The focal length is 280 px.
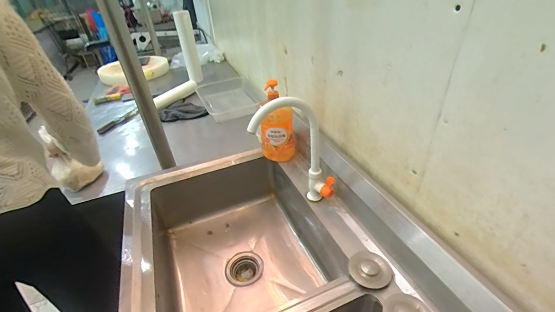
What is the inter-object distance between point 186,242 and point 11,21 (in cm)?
71.7

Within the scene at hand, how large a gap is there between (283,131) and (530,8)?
0.618m

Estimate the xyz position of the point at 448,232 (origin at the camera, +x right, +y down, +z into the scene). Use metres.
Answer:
(0.315, 0.140, 0.520)

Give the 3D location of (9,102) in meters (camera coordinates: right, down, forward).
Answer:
(-0.542, -0.109, 0.574)

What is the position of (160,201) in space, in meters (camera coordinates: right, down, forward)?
(-0.370, 0.144, 0.898)

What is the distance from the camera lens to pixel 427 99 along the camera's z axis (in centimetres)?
49.2

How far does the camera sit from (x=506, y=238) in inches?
16.49

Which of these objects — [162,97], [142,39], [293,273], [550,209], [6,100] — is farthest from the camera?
[142,39]

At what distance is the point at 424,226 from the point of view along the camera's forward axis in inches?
22.26

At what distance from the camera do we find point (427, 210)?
555 millimetres

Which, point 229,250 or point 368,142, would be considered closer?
point 368,142

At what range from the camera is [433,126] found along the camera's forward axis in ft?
1.615

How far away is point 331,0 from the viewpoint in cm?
67.8

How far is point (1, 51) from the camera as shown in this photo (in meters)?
0.560

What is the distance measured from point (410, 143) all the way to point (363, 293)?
0.310 m

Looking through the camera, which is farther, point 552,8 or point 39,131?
point 39,131

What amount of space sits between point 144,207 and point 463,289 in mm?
829

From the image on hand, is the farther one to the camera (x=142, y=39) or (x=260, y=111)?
(x=142, y=39)

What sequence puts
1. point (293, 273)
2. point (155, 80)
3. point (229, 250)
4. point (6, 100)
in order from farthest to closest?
point (155, 80)
point (229, 250)
point (293, 273)
point (6, 100)

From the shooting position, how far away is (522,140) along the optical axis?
36.5cm

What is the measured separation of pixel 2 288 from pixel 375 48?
1019 millimetres

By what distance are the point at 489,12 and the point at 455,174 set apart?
0.800 feet

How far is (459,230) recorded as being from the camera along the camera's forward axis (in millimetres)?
498
